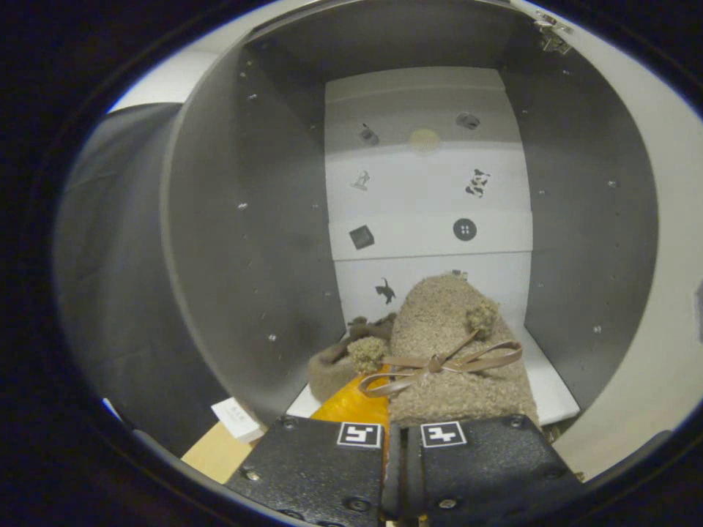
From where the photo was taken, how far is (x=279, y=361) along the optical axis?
256 mm

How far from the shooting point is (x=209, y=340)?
175 millimetres

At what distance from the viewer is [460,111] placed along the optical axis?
0.999 feet

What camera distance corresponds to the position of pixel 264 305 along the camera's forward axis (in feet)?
0.82

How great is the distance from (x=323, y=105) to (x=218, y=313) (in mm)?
433

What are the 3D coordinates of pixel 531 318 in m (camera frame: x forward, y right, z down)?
(0.313, 0.299, 0.108)

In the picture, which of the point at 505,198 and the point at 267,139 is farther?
the point at 505,198

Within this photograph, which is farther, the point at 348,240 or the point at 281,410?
the point at 348,240

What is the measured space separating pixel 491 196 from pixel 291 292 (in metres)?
0.34

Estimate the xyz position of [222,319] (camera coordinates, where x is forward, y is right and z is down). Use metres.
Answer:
(0.194, -0.121, 0.056)

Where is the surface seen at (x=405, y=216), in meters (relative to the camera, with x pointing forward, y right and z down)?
(0.370, 0.084, -0.087)

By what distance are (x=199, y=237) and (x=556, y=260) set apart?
0.41 meters

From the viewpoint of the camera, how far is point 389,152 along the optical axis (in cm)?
35.8

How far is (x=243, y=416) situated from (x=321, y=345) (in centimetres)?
36.0

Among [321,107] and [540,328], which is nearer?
[540,328]

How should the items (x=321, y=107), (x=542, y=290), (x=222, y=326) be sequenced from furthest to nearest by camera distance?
(x=321, y=107)
(x=542, y=290)
(x=222, y=326)

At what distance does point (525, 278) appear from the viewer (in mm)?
326

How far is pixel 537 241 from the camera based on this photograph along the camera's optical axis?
289mm

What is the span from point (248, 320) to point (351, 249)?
0.23 metres

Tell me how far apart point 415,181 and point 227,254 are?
0.979 ft

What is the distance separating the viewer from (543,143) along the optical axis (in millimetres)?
213

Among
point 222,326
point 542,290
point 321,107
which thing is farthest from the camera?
point 321,107

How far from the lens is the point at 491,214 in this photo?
32.5 cm
